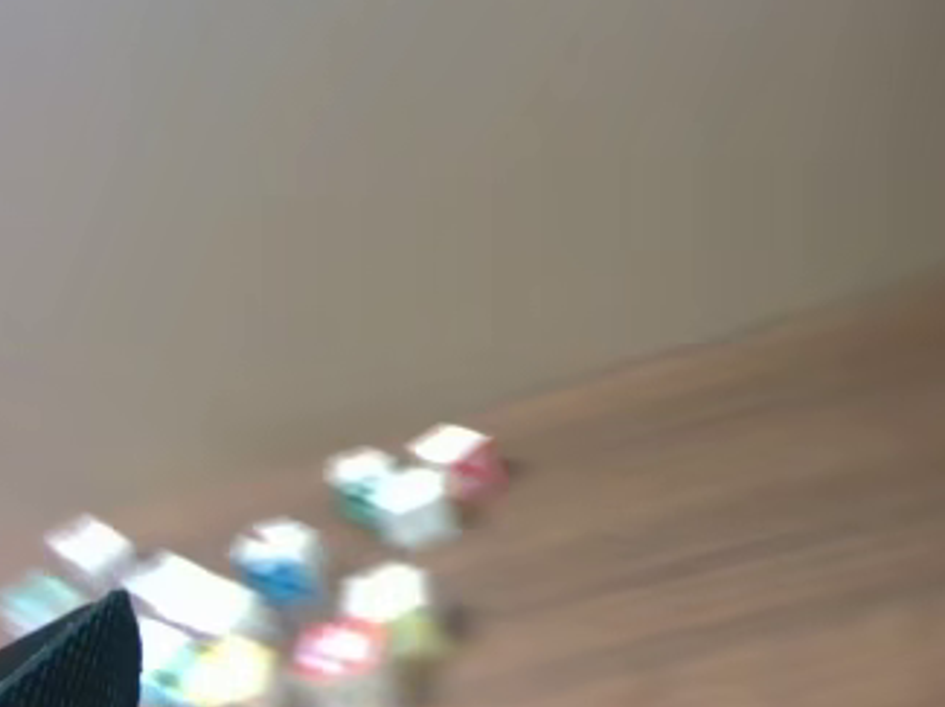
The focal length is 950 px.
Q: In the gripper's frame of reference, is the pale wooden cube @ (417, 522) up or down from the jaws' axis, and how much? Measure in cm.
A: 25.4 centimeters down.
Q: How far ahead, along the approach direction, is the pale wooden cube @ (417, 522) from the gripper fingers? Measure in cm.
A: 35.3 centimeters.
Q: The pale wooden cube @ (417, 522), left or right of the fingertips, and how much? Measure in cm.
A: 9.9 centimeters to the left.
